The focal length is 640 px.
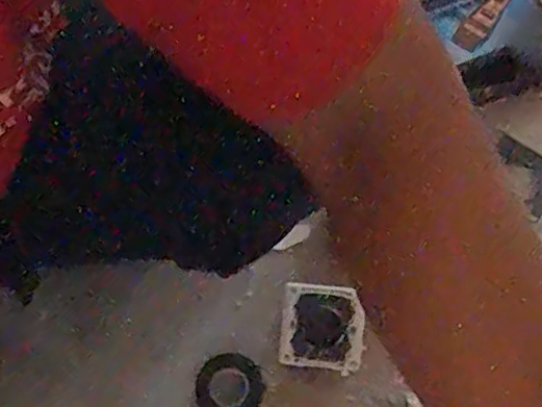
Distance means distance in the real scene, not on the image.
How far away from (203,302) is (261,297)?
60 mm

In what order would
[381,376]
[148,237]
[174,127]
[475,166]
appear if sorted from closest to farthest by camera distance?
[475,166], [174,127], [148,237], [381,376]

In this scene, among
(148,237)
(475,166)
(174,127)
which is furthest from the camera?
(148,237)

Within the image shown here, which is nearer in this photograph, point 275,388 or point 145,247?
point 145,247

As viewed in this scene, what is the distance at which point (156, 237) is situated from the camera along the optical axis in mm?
411

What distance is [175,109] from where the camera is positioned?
0.364 m

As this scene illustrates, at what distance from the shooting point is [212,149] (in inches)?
14.54

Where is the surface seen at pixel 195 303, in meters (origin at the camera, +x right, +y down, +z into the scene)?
(-0.078, 0.102, 0.663)

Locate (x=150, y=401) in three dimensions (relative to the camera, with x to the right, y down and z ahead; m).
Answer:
(-0.122, 0.200, 0.656)

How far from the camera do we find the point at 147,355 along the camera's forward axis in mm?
661

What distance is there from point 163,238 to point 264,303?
26.6cm

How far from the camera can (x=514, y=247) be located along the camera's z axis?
10.57 inches

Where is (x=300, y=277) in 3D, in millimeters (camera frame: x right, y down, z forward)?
(29, 74, 646)

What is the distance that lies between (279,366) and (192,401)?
0.094 metres

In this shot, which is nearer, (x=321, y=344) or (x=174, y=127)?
(x=174, y=127)

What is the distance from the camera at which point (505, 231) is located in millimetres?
270

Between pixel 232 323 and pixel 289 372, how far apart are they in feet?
0.248

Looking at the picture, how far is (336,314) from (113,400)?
242mm

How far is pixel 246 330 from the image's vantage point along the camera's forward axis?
65.8 cm

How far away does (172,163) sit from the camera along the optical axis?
1.266 feet

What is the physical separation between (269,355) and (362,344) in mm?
94

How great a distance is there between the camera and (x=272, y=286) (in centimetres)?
65.1

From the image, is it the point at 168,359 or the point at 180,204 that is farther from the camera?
the point at 168,359
